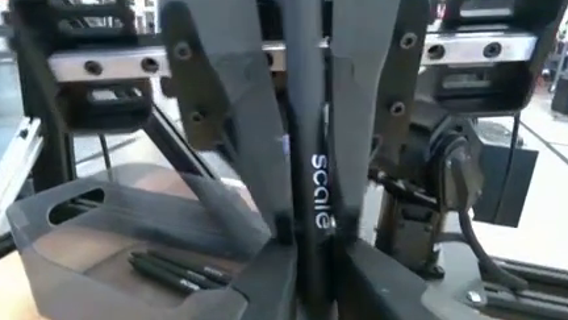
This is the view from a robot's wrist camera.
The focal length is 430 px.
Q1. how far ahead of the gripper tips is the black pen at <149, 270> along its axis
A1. About 0.211 m.

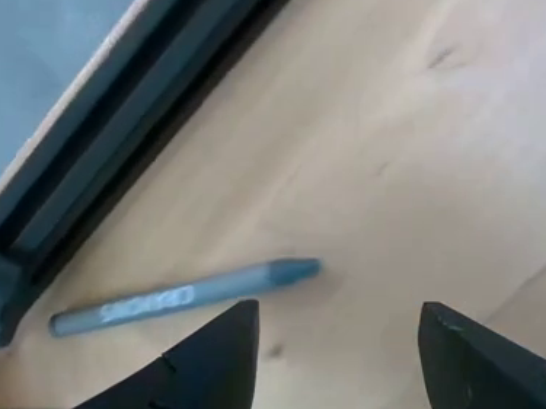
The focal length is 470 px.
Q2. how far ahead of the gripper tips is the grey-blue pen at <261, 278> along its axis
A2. About 0.026 m.

